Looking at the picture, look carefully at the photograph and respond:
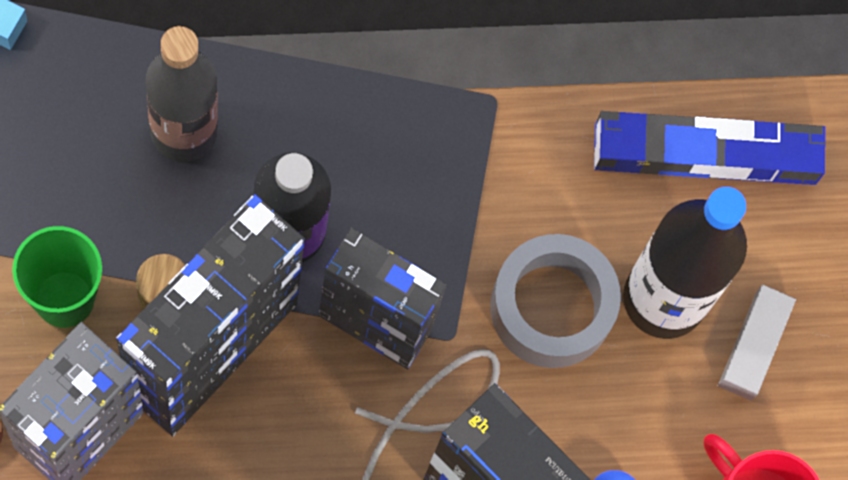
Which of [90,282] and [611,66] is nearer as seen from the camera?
[90,282]

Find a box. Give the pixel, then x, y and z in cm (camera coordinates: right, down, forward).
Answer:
[213, 313], at (-16.6, 5.8, 208.0)

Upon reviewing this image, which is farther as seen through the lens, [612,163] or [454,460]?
[612,163]

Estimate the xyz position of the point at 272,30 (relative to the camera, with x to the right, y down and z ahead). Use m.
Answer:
(-0.182, -0.251, 3.167)

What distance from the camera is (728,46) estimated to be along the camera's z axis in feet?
10.567

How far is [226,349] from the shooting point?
85.85 inches

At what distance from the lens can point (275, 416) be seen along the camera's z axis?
90.32 inches

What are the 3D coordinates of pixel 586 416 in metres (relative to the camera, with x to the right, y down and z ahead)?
(0.143, 0.155, 2.314)

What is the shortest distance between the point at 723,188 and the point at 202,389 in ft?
1.582

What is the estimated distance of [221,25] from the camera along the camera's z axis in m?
3.138

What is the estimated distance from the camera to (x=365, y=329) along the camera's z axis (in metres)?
2.264

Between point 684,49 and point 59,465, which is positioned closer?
point 59,465

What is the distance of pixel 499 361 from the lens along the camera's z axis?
2.321 metres

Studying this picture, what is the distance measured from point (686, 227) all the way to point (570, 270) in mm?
236

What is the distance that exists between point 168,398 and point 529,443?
294 mm

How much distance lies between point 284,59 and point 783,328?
50.6cm

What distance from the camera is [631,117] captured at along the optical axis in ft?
7.702

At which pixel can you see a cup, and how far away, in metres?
(58, 275), 2.309 metres

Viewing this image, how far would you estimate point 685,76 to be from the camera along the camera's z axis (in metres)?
3.207
